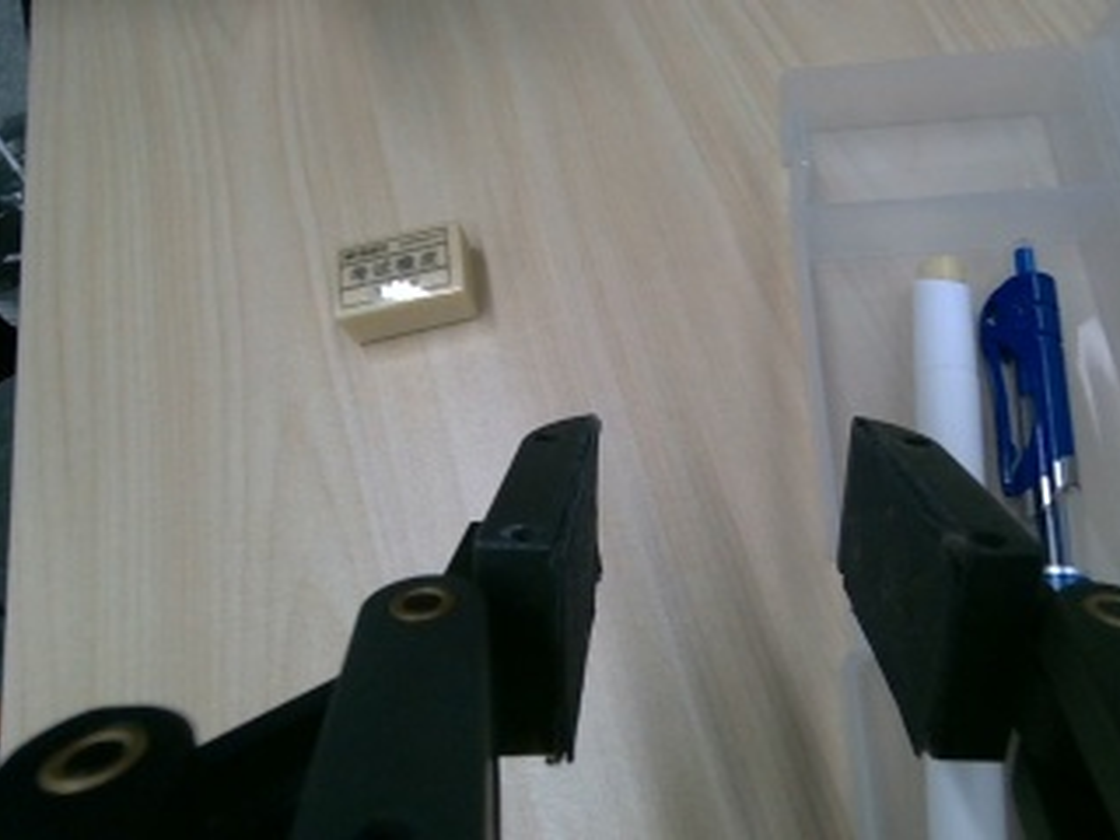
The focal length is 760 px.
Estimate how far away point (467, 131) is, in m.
0.216
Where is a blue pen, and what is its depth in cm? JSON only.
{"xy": [1020, 334], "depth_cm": 16.2}
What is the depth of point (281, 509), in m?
0.175
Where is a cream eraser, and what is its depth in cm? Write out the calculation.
Position in the image: (407, 274)
Edge pixels: (336, 300), (475, 266)
Size in pixels = √((475 - 336)² + (300 - 266)²) = 143 px
Physical size ≈ 3.4 cm
Distance from the camera = focal length × physical size / size in pixels = 760 × 3.4 / 143 = 18.1 cm
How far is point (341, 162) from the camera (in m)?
0.216
